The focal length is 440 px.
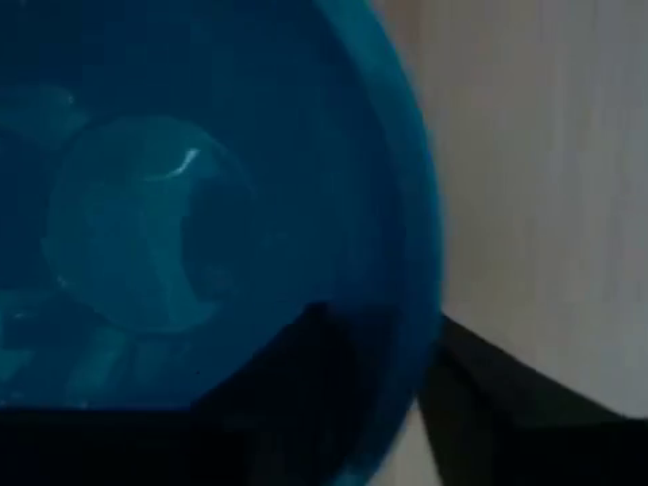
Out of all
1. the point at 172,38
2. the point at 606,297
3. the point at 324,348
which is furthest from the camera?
the point at 606,297

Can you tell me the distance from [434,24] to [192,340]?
120 millimetres

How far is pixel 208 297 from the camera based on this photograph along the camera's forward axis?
0.451 ft

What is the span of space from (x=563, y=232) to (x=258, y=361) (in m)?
0.105

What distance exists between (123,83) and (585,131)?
134 mm

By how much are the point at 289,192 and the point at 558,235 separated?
82mm

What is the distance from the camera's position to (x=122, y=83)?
0.405ft

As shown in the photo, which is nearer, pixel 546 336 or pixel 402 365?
pixel 402 365

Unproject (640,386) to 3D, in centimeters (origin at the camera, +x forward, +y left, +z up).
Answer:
(13.9, -10.1, -4.6)

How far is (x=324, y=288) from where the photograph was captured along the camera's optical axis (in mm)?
116

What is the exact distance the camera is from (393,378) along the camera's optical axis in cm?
8.8

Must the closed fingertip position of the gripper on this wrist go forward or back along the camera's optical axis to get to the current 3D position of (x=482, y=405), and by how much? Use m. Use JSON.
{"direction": "back", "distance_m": 0.043}

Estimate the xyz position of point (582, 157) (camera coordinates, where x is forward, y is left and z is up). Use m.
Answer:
(0.129, -0.076, 0.025)

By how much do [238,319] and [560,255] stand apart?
0.331ft

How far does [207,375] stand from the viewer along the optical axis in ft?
0.450

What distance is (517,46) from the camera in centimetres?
12.6

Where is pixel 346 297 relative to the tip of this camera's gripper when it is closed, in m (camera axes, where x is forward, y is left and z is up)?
(-0.003, 0.005, 0.006)

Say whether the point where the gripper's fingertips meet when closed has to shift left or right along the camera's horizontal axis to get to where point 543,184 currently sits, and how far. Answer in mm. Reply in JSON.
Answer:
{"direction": "right", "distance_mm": 55}

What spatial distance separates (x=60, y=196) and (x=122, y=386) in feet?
0.204

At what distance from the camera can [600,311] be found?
13.6 cm

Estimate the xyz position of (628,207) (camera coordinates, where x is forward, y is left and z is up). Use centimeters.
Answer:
(13.0, -9.1, 1.1)

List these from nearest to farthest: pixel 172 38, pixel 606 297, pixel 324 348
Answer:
1. pixel 324 348
2. pixel 172 38
3. pixel 606 297

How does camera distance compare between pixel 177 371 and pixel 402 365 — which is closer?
pixel 402 365

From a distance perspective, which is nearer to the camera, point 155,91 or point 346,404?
point 346,404

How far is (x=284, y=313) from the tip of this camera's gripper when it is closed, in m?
0.029

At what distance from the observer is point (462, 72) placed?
128 millimetres

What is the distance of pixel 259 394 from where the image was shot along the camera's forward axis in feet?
0.204
